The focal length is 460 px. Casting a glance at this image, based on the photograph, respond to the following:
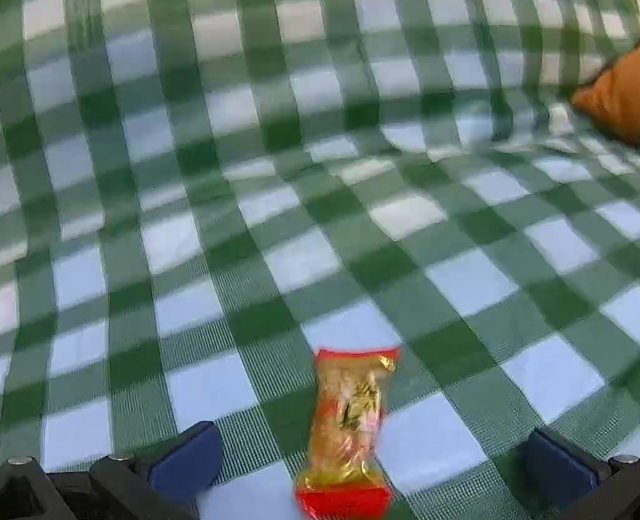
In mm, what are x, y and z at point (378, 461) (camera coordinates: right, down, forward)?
(16, 59, 127)

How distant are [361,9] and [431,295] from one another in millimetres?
243

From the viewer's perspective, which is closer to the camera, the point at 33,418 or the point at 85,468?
the point at 85,468

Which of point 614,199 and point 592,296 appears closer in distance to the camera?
point 592,296

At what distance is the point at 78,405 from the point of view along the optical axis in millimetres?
166

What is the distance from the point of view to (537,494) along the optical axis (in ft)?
0.346

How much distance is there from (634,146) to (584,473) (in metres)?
0.386

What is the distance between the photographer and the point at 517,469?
0.114 metres

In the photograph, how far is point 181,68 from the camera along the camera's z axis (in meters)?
0.296

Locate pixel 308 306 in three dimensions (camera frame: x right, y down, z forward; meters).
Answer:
(-0.005, 0.020, 0.199)

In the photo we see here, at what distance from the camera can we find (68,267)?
25.8 centimetres

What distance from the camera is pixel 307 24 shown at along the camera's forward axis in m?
0.311

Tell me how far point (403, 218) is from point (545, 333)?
0.350 ft

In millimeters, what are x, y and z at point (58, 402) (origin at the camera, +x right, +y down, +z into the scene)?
(-113, 55, 168)

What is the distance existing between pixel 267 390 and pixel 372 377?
1.48 inches

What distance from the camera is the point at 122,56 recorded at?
0.282 meters

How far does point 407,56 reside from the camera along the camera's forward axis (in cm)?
33.3

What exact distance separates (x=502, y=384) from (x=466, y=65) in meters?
0.292

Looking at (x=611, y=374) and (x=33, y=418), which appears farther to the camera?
(x=33, y=418)

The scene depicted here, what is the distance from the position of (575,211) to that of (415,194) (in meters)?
0.094

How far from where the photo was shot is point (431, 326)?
0.575ft

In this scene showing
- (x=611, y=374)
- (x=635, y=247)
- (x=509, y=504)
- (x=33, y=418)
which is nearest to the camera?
(x=509, y=504)

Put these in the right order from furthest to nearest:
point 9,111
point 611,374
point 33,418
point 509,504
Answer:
1. point 9,111
2. point 33,418
3. point 611,374
4. point 509,504
